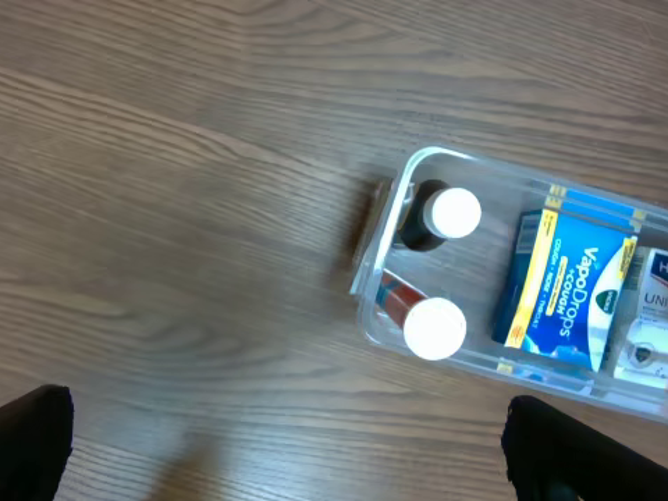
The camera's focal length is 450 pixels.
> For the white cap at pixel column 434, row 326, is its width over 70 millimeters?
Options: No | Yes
No
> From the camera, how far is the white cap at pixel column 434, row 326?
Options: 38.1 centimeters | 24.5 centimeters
24.5 centimeters
